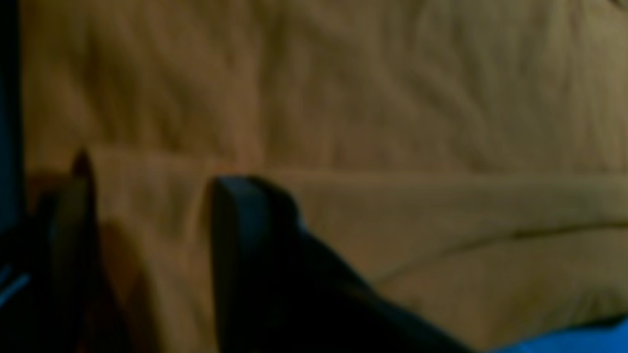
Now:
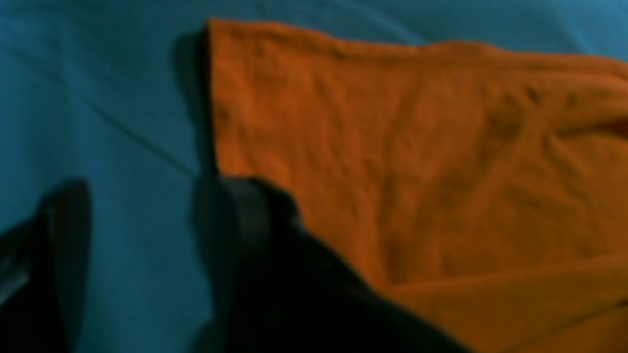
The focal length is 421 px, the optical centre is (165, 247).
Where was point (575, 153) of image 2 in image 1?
[483, 52]
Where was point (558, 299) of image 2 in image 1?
[453, 216]
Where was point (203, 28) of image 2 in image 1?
out of view
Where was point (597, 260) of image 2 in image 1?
[492, 178]
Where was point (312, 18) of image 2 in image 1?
out of view
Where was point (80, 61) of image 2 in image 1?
out of view
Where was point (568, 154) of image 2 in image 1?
[477, 51]
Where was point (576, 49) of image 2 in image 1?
out of view
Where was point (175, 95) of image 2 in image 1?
out of view
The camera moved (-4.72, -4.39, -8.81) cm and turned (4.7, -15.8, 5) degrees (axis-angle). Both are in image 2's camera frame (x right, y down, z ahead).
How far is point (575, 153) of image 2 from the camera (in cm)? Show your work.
Same point in image 1: (483, 52)
Lens distortion: too large to triangulate
Depth by eye ≈ 26.4 cm
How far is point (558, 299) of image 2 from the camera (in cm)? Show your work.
Same point in image 1: (453, 216)
Lens distortion: too large to triangulate
Depth by eye ≈ 23.8 cm
